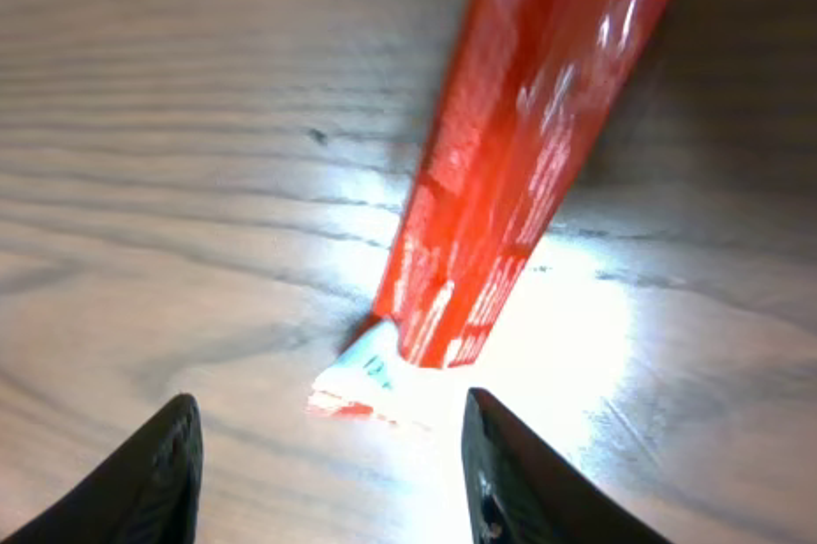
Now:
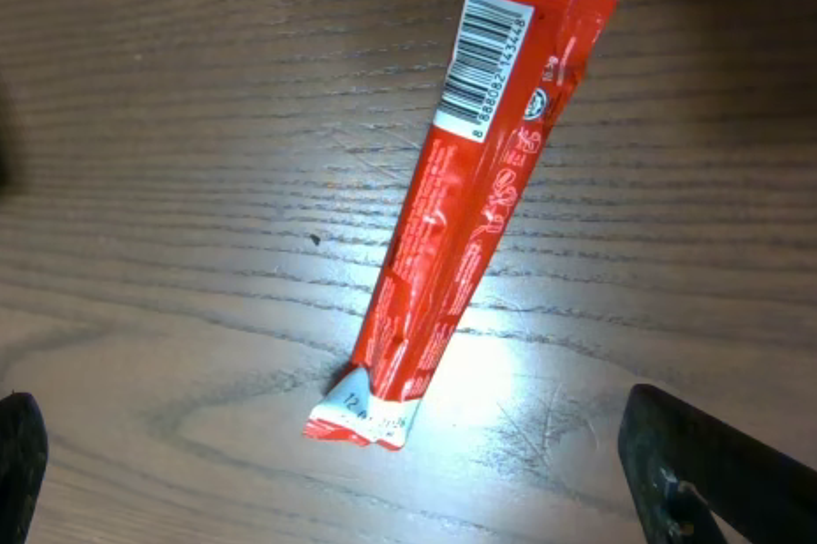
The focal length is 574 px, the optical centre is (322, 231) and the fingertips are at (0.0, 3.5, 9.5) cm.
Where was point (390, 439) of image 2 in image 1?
[424, 419]
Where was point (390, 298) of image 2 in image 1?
[425, 219]
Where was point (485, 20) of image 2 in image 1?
out of view
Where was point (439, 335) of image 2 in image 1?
[500, 275]
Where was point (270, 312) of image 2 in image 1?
[264, 244]
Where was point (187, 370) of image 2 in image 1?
[170, 320]
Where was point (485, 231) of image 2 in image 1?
[580, 101]
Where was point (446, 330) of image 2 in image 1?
[511, 267]
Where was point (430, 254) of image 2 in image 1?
[490, 148]
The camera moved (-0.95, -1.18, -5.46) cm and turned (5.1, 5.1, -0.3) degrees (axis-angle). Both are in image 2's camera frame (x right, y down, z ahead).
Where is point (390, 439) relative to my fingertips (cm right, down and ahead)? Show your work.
In image 1: (424, 419)
Lens distortion: small
With the camera's turn undone = (424, 419) rotated by (-5.1, -5.1, 0.3) degrees = (373, 475)
Disparity in y = 475 - 439 = 36 px
Pixels from centre = 475 - 231 = 244 px
Depth = (focal length * move down - pixels from centre * move ahead) / disparity = (574 * (-1.18) - 244 * (-5.46)) / 36 = (-677.32 - (-1332.24)) / 36 = 654.92 / 36 = 18.2 cm
Right of the camera = (x - centre x) * depth / focal length = (390 - 322) * 18.2 / 574 = 2.2 cm
Down from the camera = (y - centre y) * depth / focal length = (439 - 231) * 18.2 / 574 = 6.6 cm
Offset = (right, down, depth) - fingertips = (2.2, 6.6, 18.2) - (0.0, 3.5, 9.5) = (2.2, 3.1, 8.7) cm
Between the fingers? no
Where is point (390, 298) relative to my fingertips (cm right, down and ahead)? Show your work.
In image 1: (425, 219)
Lens distortion: small
With the camera's turn undone = (425, 219) rotated by (-5.1, -5.1, 0.3) degrees = (373, 270)
Disparity in y = 270 - 298 = -28 px
Pixels from centre = 270 - 231 = 39 px
Depth = (focal length * move down - pixels from centre * move ahead) / disparity = (574 * (-1.18) - 39 * (-5.46)) / (-28) = (-677.32 - (-212.94)) / (-28) = -464.38 / (-28) = 16.6 cm
Right of the camera = (x - centre x) * depth / focal length = (390 - 322) * 16.6 / 574 = 2.0 cm
Down from the camera = (y - centre y) * depth / focal length = (298 - 231) * 16.6 / 574 = 1.9 cm
Offset = (right, down, depth) - fingertips = (2.0, 1.9, 16.6) - (0.0, 3.5, 9.5) = (2.0, -1.6, 7.1) cm
Between the fingers? no
